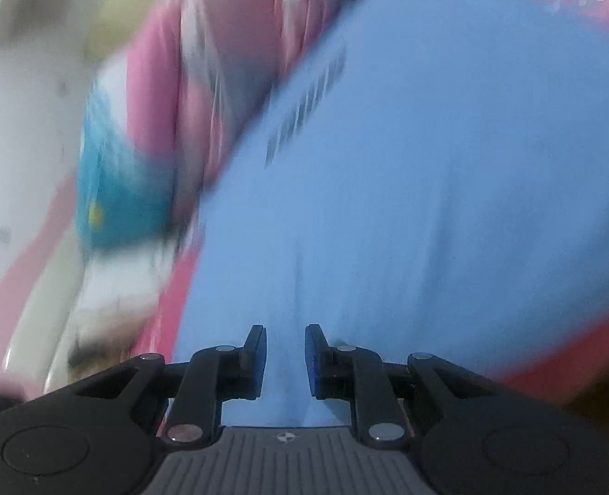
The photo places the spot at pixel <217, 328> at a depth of 34.2 cm.
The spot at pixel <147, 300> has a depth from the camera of 71.7 cm.
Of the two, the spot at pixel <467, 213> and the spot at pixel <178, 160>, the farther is the spot at pixel <178, 160>.
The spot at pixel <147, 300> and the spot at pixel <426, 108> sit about 70.1 cm from each other.
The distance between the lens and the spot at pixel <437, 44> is 22.0 cm.
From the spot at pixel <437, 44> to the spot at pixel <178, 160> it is 68.1 cm.
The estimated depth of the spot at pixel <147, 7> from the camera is 178.7 cm.
